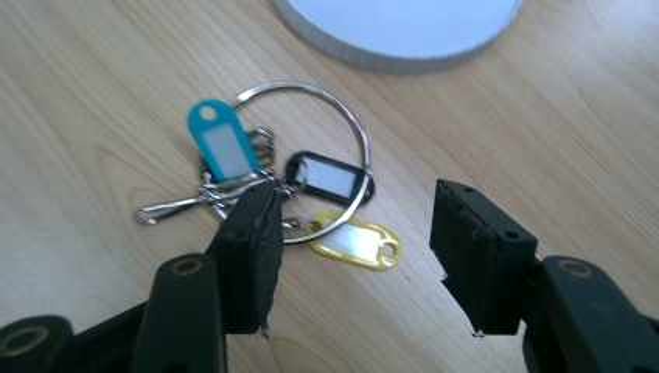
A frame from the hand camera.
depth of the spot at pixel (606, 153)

Estimated at 19.9 cm.

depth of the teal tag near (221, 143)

Estimated at 15.5 cm.

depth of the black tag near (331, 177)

Estimated at 17.5 cm.

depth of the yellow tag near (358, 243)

Estimated at 16.8 cm.

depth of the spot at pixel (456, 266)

Estimated at 8.7 cm.

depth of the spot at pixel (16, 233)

Estimated at 15.6 cm.

